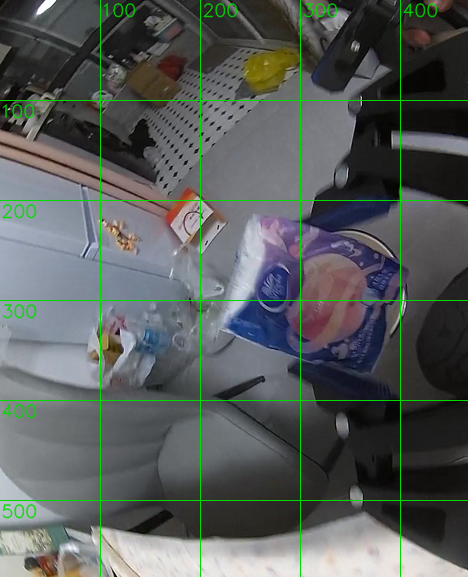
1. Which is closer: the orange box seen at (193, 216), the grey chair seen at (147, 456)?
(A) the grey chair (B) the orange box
(A)
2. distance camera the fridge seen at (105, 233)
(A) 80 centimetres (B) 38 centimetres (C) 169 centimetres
(A)
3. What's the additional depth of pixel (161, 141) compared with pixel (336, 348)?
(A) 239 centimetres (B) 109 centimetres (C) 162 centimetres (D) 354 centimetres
(C)
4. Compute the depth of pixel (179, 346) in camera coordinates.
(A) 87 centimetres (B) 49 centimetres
(A)
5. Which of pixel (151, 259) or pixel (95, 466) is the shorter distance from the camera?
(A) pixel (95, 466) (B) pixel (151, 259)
(A)
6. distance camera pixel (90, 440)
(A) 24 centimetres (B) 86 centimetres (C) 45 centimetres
(C)
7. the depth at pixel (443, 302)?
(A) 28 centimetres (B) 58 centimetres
(A)
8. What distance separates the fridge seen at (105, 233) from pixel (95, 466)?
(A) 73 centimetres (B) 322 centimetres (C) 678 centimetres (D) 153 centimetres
(A)
